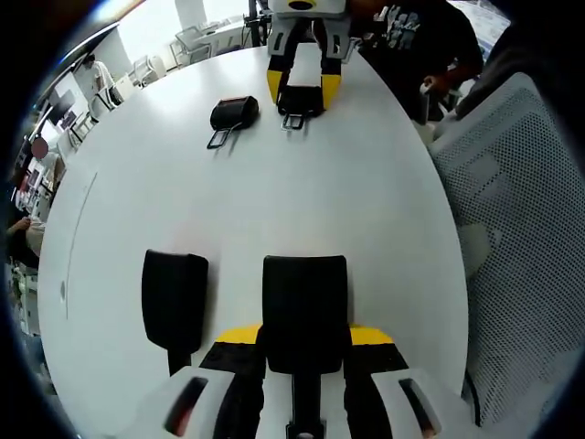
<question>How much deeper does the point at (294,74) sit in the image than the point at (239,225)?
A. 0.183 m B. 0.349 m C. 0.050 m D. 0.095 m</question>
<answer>D</answer>
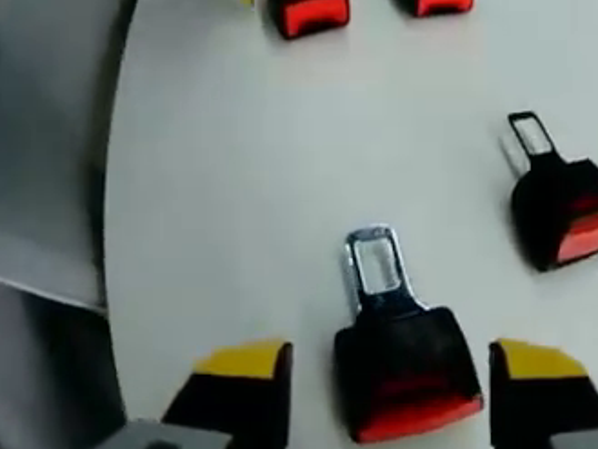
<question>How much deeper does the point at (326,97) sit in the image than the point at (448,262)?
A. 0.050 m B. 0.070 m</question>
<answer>A</answer>
